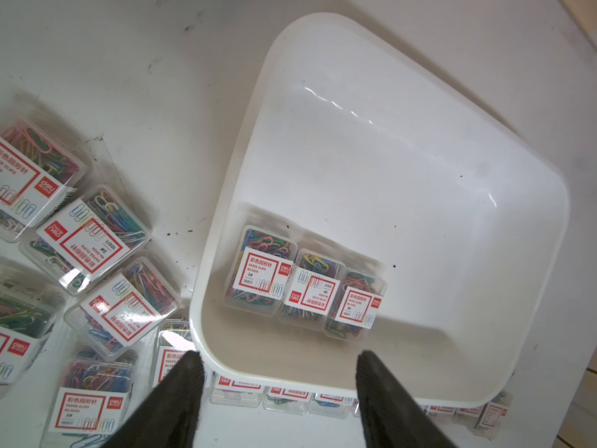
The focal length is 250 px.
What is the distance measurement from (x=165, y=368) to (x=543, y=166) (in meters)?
0.401

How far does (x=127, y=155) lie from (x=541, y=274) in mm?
429

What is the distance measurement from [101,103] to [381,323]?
1.116ft

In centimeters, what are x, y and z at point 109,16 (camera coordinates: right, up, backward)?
(-14.1, 14.5, -17.6)

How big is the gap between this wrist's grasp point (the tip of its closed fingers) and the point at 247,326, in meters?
0.142

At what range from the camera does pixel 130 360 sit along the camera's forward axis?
0.684 feet

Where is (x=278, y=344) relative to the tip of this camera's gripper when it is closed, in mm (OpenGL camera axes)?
(-12, -52, -132)

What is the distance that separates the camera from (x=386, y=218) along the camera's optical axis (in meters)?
0.284

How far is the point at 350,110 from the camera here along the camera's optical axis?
0.249 metres

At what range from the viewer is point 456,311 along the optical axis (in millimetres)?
345

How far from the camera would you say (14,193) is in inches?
5.93

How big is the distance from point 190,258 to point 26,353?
12.6cm

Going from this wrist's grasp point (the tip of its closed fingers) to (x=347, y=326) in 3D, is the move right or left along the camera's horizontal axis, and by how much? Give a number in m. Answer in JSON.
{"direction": "right", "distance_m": 0.057}

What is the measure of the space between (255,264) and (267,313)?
4.5 centimetres

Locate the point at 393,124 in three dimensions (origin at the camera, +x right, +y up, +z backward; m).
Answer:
(0.095, 0.095, -0.261)

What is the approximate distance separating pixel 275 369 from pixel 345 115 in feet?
0.734

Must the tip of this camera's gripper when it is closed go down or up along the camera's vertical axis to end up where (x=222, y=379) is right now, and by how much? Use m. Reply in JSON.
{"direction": "down", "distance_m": 0.081}

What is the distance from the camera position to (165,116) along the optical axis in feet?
0.648

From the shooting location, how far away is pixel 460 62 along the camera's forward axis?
29.6 cm

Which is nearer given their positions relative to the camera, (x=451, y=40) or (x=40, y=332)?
(x=40, y=332)

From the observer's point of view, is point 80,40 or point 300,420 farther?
point 300,420

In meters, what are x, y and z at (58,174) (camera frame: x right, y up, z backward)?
(-0.166, 0.032, -0.160)

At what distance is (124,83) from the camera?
0.605 ft

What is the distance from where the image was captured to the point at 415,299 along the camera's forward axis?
1.039ft

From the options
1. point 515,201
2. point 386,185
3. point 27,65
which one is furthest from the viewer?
point 515,201

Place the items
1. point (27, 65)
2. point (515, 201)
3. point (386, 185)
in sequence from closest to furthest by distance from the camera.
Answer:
point (27, 65), point (386, 185), point (515, 201)
